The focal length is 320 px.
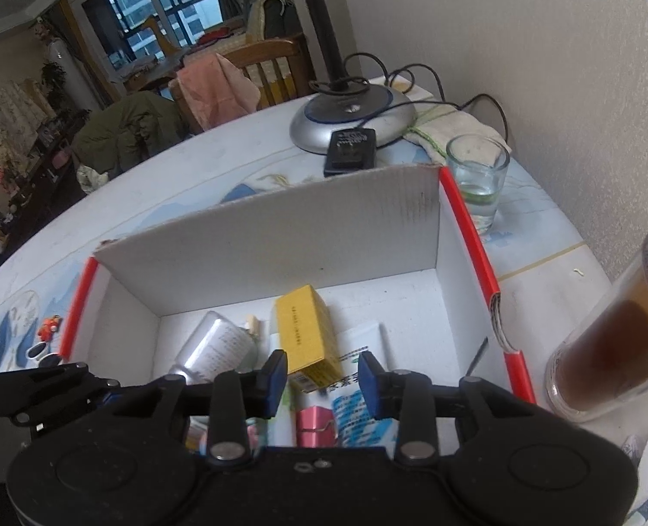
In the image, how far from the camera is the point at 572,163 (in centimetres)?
28.6

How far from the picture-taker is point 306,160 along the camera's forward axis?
0.401 metres

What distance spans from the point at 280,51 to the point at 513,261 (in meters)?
0.965

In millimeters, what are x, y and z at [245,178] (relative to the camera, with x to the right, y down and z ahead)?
(-104, -114, 411)

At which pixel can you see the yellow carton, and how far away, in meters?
(307, 334), 0.206 meters

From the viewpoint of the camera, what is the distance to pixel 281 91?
1.002 meters

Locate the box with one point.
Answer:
(287,230)

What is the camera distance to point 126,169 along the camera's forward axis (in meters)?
1.150

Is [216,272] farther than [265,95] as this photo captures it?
No

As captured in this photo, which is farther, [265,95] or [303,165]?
[265,95]

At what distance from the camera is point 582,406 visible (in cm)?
14.5

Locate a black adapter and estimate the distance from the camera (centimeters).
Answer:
(350, 150), 32.6 centimeters

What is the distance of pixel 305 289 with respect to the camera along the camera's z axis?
0.769 feet

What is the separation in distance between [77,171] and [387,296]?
1414 millimetres

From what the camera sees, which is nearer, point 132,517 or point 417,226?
point 132,517

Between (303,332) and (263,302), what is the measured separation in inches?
3.29

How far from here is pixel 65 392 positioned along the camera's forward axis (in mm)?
120

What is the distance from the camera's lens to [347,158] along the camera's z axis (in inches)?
12.31

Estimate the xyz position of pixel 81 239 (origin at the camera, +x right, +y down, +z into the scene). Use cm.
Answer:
(-43.5, -5.1, 45.8)

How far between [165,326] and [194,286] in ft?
0.225
